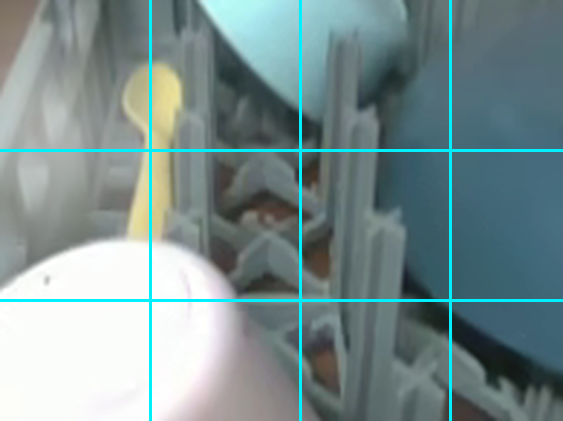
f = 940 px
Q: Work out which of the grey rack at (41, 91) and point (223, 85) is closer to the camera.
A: It looks like the grey rack at (41, 91) is nearer.
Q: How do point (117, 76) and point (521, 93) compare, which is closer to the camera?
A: Closer: point (521, 93)
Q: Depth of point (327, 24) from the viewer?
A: It's 353 millimeters away.
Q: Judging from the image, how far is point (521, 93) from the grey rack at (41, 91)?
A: They're about 150 millimeters apart.
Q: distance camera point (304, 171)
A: Roughly 414 millimeters.
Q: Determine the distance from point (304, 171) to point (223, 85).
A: That's roughly 60 millimeters.
